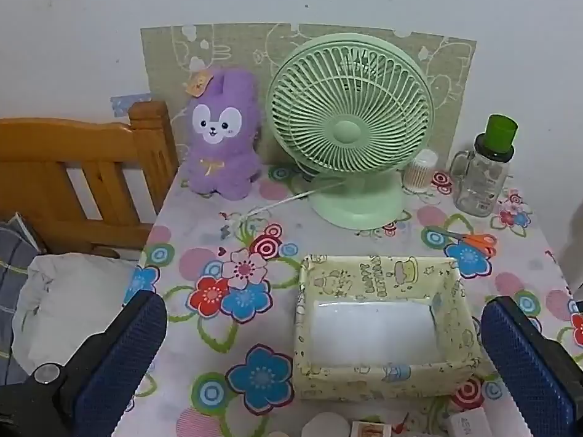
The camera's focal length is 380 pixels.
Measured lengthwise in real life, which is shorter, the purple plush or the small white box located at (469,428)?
small white box
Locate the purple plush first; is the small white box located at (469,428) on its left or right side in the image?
right
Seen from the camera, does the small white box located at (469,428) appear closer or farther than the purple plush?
closer
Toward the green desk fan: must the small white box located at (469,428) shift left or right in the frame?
left
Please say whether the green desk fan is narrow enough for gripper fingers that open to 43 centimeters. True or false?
true
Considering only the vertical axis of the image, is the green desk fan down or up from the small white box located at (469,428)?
up
